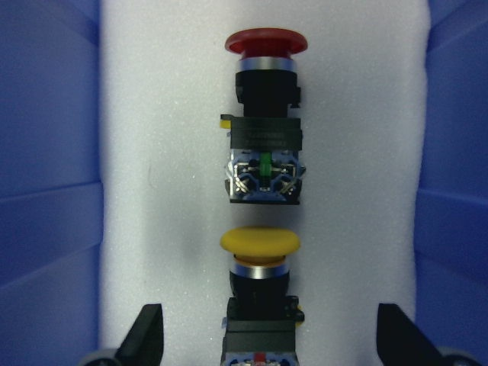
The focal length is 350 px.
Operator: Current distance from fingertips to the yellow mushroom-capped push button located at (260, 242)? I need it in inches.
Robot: approx 1.2 inches
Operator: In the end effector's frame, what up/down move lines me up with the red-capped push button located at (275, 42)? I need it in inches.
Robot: Move 4.7 inches up.
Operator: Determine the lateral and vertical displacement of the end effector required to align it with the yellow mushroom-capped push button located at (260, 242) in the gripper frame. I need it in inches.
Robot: It's 0.2 inches left and 1.2 inches up.
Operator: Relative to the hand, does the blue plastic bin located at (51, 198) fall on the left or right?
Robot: Left!
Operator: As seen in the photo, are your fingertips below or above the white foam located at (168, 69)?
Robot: The fingertips appear below the white foam located at (168, 69) in the photo.
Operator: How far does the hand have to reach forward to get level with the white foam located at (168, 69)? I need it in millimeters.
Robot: Looks like 39 millimeters.
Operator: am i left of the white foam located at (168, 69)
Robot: No
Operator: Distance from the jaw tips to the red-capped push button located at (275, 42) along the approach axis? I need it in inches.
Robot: 0.3 inches forward.
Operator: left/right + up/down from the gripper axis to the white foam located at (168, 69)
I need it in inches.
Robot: You'd move 2.1 inches left and 4.5 inches up.
